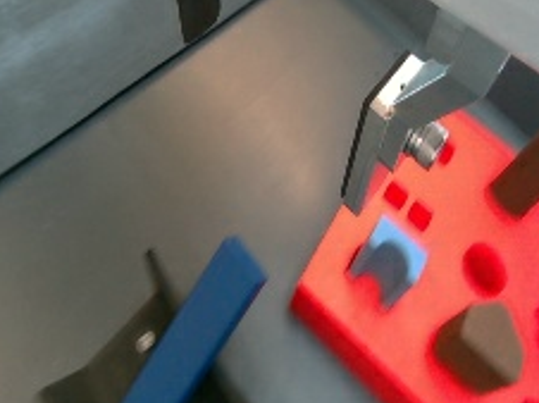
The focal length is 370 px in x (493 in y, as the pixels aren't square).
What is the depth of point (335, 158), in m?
0.416
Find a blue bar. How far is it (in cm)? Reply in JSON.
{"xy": [232, 282], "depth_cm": 24.0}
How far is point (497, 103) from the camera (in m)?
0.461
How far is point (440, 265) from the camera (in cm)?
31.9
